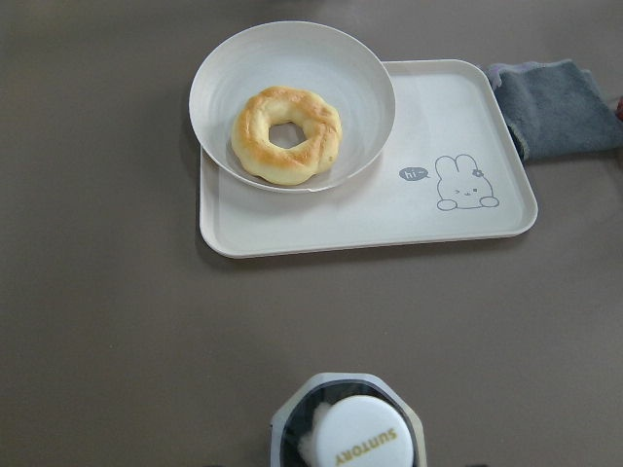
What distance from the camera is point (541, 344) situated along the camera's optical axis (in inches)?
14.42

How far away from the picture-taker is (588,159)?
46.0 centimetres

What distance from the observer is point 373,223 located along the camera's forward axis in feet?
1.35

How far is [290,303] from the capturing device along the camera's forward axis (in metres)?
0.37

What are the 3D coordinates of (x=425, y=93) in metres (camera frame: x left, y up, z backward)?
(-0.123, 0.154, -0.490)

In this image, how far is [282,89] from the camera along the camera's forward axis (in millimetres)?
435

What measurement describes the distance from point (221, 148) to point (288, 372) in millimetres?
218

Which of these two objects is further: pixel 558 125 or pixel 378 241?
pixel 558 125

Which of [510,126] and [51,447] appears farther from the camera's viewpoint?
[510,126]

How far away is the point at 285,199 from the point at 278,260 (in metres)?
0.06

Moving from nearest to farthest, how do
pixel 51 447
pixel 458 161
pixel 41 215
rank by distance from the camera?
pixel 51 447, pixel 41 215, pixel 458 161

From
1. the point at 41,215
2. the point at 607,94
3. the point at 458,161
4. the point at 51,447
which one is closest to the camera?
the point at 51,447

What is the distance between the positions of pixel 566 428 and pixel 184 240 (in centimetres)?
33.7

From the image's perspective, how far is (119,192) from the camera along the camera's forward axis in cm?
41.7

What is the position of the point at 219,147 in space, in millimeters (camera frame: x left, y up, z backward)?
(88, 85, -434)

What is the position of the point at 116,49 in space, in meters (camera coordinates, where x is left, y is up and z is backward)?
(0.218, 0.209, -0.505)

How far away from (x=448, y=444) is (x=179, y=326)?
22.2cm

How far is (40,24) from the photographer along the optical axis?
0.52 meters

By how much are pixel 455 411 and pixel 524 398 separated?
0.06 m

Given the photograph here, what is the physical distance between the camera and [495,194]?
432 mm

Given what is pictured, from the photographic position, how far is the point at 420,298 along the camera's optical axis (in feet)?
1.25

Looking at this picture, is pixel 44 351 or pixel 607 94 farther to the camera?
pixel 607 94

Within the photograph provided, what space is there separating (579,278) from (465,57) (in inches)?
11.01
